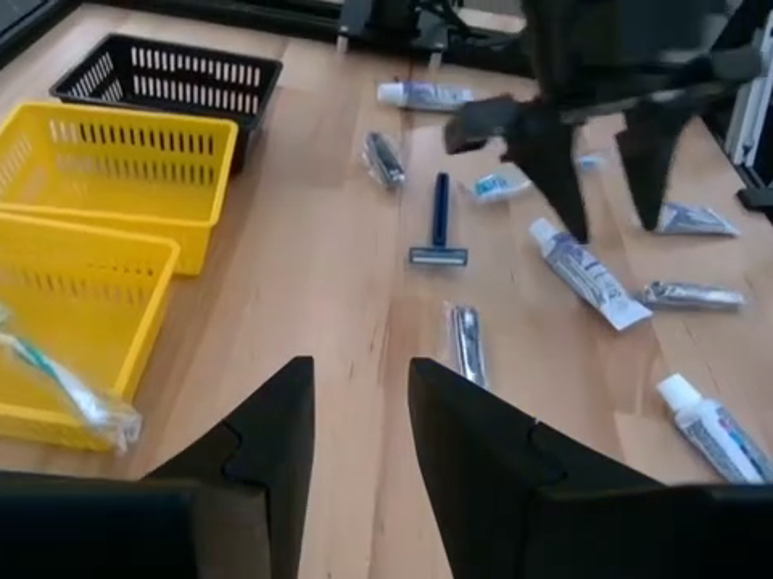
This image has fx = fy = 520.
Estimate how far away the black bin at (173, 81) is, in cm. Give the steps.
Actual size ≈ 14.9 cm
Opposite edges: (94, 48), (260, 118)
Apparent size = √((260 - 94)² + (118 - 48)²) = 180 px
Depth = focal length × actual size / apparent size = 520 × 14.9 / 180 = 43.0 cm
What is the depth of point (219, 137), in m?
0.38
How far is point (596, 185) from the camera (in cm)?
47.0
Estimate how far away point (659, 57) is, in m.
0.27
